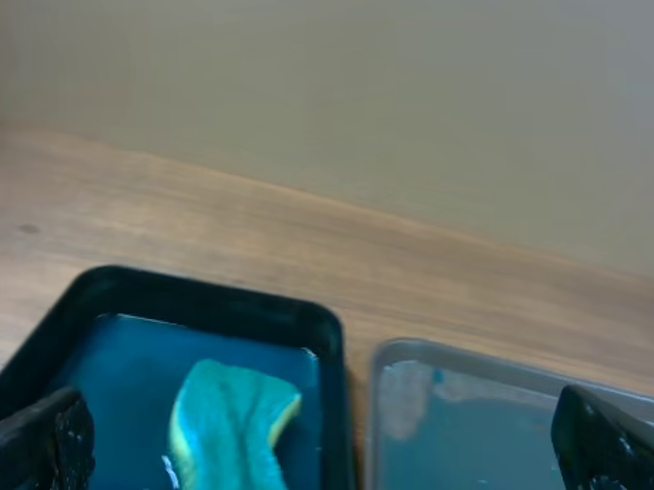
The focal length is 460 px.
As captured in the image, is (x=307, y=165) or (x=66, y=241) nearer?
(x=66, y=241)

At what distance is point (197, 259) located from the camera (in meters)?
0.428

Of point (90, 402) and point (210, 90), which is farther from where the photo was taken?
point (210, 90)

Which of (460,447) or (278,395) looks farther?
(460,447)

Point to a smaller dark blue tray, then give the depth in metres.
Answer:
(210, 298), 0.333 metres

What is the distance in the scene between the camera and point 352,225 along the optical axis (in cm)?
56.5

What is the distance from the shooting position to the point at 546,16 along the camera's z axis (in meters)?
0.496

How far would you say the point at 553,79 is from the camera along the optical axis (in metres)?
0.527

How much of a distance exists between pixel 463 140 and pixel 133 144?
1.367 ft

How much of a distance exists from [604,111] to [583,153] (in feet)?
0.170

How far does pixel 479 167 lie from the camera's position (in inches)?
22.95

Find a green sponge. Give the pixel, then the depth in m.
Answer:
(231, 433), 0.241 m

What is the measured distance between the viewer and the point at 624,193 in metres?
0.590

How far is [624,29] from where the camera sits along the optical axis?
0.498 metres

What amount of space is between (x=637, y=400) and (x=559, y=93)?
341 millimetres

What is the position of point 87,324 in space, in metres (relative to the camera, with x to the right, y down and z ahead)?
(-0.167, 0.055, 0.320)

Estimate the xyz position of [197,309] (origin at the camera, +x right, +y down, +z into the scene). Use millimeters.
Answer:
(-94, 47, 336)

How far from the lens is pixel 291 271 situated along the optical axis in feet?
1.471

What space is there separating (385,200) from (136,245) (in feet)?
1.050
